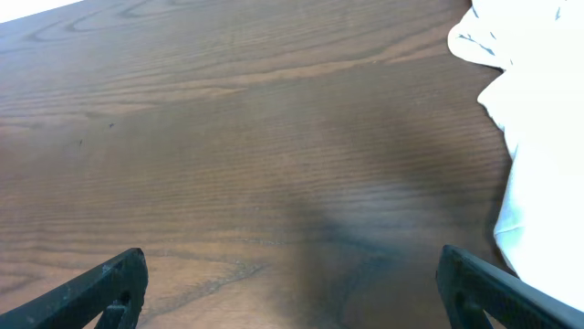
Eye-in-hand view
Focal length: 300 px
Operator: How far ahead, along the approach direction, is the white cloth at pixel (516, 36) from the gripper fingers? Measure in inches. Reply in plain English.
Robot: 7.2 inches.
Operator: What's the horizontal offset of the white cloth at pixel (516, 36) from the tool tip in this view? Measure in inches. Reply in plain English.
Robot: Looks like 7.0 inches right.
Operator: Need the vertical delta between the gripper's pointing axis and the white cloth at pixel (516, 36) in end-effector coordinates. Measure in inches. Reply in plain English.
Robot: Estimate: 2.6 inches up.
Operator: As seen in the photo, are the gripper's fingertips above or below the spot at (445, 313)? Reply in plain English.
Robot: The gripper's fingertips appear above the spot at (445, 313) in the photo.
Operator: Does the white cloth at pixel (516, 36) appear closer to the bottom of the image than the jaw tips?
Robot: No.
